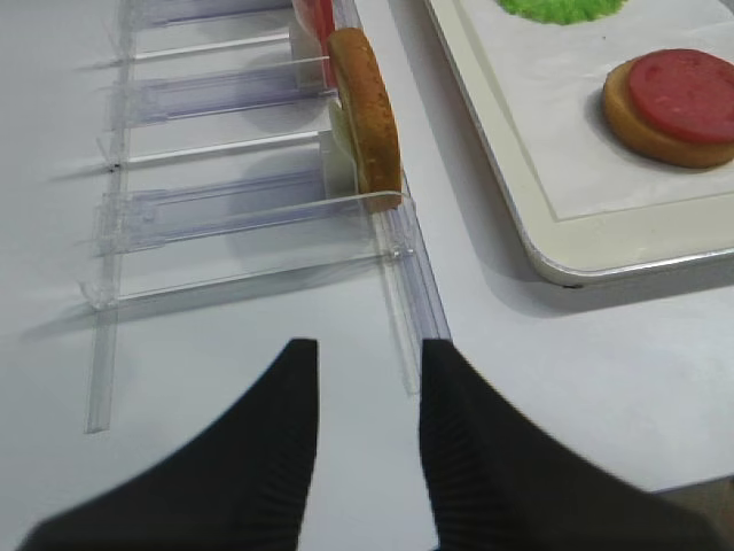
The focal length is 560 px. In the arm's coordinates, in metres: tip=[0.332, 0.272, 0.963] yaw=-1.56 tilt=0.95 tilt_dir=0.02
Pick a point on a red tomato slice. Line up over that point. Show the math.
Red tomato slice: at (681, 88)
Spot straight below the gripper: (374, 503)
Gap right in the picture ≈ 0.198 m
Gap up in the picture ≈ 0.237 m
Picture right, in the arm's axes = (cos(yaw), sin(yaw)) = (cos(-1.56), sin(-1.56)) = (0.011, -1.000)
Picture up, in the arm's axes = (-sin(yaw), cos(yaw)) = (1.000, 0.011)
Move = gap right × picture right + gap up × picture up = 0.198 × (0.011, -1.000) + 0.237 × (1.000, 0.011) = (0.239, -0.195) m
Goal = tip + move = (0.332, 0.272) + (0.239, -0.195) = (0.571, 0.077) m
Length of the move = √(0.239² + (-0.195)²) = 0.308 m
Lined up before the move (within 0.02 m)? 0.308 ≥ 0.02, so no
